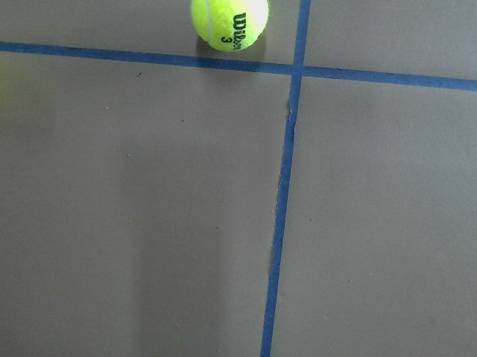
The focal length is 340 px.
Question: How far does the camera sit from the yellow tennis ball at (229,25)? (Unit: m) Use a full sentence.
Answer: The estimated depth of the yellow tennis ball at (229,25) from the camera is 0.288m.

